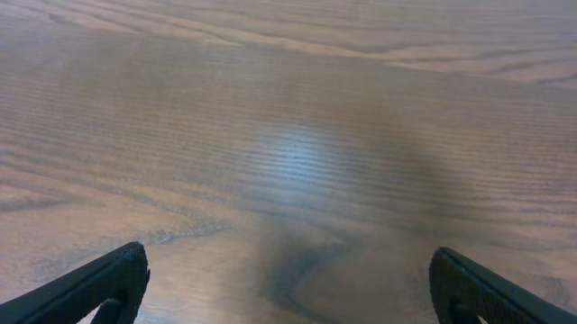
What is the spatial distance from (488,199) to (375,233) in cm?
9.0

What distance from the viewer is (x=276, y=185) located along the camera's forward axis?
0.209 metres

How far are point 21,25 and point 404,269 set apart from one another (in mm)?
409

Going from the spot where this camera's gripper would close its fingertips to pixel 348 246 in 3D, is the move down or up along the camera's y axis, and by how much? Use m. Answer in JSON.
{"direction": "down", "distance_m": 0.020}

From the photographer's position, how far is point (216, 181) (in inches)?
8.24

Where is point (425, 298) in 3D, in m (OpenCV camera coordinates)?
(0.084, 0.083, 0.174)

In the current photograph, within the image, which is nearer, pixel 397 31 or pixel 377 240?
pixel 377 240

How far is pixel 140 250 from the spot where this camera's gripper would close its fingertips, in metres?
0.046

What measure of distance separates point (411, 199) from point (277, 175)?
0.097 meters

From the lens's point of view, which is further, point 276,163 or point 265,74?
point 265,74

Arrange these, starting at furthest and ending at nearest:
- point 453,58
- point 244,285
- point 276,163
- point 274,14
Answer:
point 274,14 → point 453,58 → point 276,163 → point 244,285

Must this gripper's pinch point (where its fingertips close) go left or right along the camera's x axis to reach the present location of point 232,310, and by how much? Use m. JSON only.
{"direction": "left", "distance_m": 0.031}

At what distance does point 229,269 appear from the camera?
0.587ft

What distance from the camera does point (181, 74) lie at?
0.263 meters

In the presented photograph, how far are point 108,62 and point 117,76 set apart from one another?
23 mm

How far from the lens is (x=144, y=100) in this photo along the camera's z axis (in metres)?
0.246

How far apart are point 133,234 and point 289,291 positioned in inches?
4.17

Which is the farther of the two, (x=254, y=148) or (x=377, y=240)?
(x=254, y=148)

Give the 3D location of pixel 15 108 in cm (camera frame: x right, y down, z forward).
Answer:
(-22.1, -4.3, 23.7)

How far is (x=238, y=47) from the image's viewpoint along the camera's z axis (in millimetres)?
284

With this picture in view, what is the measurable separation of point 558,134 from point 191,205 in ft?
0.984

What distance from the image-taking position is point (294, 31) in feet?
0.981

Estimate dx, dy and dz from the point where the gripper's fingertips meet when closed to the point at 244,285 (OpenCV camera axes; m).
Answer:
(-0.024, 0.040, 0.080)

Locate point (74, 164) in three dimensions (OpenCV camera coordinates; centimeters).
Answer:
(-15.5, 0.2, 21.2)

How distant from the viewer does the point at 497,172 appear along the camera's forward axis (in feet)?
0.725

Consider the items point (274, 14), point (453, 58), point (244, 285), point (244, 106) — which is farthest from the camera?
point (274, 14)

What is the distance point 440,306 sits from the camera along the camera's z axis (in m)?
0.088
